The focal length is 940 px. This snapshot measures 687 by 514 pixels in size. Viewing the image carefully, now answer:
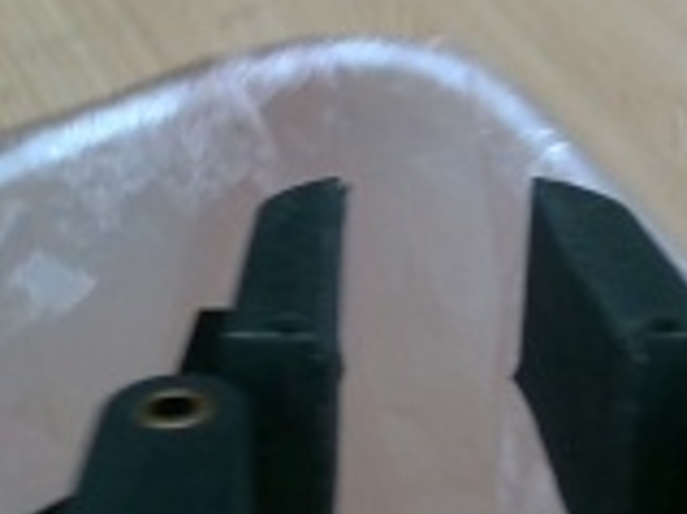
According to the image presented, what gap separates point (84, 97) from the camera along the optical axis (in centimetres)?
36.8

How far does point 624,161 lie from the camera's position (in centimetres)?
35.3

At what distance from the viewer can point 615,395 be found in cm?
7.6

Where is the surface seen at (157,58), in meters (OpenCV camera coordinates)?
(-0.076, -0.081, 0.380)

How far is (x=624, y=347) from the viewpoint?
74mm

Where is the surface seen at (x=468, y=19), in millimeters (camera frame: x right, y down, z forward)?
(54, -102, 397)

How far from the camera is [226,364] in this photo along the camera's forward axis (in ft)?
0.243

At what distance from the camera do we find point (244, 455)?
0.210 feet

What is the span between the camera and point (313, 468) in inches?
2.97

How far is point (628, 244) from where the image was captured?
0.293 feet

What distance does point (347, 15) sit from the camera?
397 mm

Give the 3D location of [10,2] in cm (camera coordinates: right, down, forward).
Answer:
(-14.3, -11.0, 39.8)
